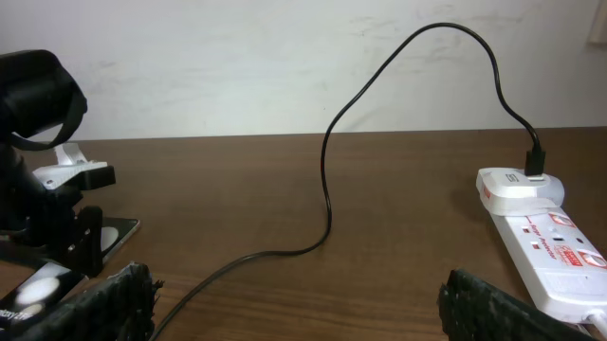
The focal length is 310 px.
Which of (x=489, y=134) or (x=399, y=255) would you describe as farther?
(x=489, y=134)

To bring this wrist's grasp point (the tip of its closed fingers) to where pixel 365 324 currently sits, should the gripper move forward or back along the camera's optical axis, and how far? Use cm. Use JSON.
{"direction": "forward", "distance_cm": 16.5}

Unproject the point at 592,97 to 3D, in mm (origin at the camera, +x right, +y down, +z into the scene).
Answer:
(480, -119, 503)

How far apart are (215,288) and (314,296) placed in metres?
0.101

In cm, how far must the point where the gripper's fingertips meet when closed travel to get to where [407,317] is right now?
21.0

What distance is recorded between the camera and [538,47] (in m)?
0.485

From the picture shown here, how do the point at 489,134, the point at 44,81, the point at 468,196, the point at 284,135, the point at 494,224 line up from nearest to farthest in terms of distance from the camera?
1. the point at 44,81
2. the point at 494,224
3. the point at 468,196
4. the point at 489,134
5. the point at 284,135

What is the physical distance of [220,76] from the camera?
1.997 ft

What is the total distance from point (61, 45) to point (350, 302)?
2.490ft

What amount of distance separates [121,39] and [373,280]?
25.33 inches

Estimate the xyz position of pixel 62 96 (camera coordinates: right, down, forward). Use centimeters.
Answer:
(-22.8, -7.0, 29.1)

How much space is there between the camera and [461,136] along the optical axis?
1.787ft

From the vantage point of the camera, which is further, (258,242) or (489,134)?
(489,134)

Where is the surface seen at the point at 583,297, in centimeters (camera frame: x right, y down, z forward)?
(21.4, 9.7, 23.1)

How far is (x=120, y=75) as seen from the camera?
2.121 feet

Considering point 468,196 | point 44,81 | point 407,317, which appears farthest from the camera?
point 468,196

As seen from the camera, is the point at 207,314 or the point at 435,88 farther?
the point at 435,88

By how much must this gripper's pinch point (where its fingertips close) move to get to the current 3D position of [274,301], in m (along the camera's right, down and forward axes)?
(-0.024, 0.090, 0.194)

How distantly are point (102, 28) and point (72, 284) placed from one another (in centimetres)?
50.8

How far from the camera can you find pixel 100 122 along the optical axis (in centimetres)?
71.8

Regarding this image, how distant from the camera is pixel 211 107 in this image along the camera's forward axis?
0.645 meters

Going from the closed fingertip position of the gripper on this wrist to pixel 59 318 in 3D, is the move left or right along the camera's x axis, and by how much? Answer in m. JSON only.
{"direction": "left", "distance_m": 0.048}

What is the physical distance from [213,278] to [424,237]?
233 millimetres

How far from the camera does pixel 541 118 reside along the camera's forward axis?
1.754 ft

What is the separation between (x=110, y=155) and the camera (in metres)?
0.647

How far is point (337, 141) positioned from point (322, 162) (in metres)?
0.089

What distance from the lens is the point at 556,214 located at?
304 mm
